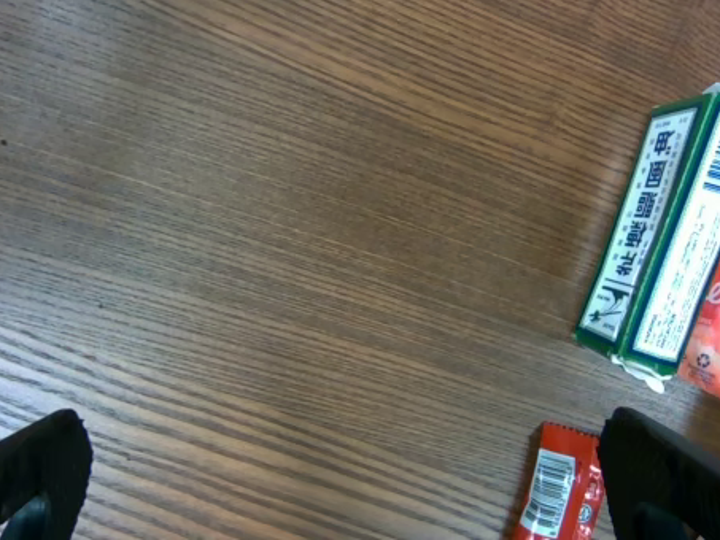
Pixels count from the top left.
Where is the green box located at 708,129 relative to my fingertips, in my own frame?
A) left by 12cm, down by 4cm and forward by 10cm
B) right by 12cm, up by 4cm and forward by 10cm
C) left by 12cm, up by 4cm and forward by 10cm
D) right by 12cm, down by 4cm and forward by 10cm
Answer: B
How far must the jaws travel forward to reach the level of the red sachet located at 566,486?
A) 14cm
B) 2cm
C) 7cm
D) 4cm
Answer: C
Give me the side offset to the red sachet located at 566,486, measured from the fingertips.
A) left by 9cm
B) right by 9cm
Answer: B
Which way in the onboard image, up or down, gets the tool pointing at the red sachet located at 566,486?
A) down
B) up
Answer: A
